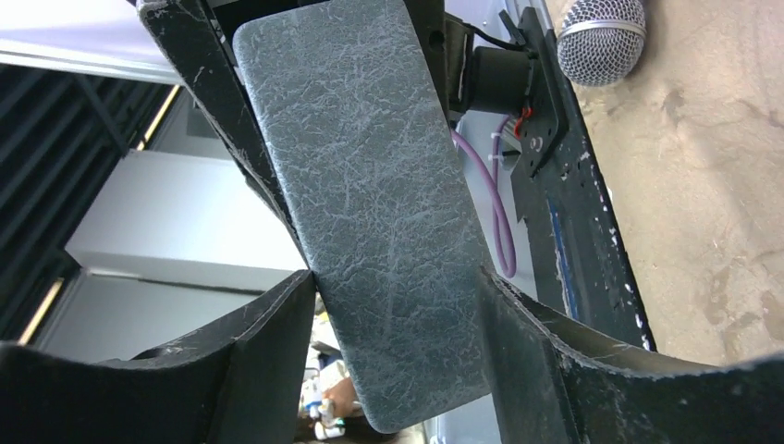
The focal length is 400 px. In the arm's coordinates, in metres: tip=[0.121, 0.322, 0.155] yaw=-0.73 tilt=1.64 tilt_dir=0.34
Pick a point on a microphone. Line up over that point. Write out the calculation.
Microphone: pixel (603, 31)
Where the gripper would land: (394, 298)
Offset right in the picture ≈ 0.124 m
Offset up in the picture ≈ 0.121 m
Picture right, in the arm's axes = (cos(yaw), sin(yaw)) = (cos(-0.73), sin(-0.73)) = (0.745, -0.667)
Picture up, in the arm's axes = (-sin(yaw), cos(yaw)) = (0.667, 0.745)
Move = offset right × picture right + offset up × picture up = 0.124 × (0.745, -0.667) + 0.121 × (0.667, 0.745) = (0.173, 0.007) m
Target = tip + move = (0.121, 0.322) + (0.173, 0.007) = (0.294, 0.329) m
Length of the move = √(0.173² + 0.007²) = 0.173 m
Lined up before the move (within 0.02 m)? 0.173 ≥ 0.02, so no
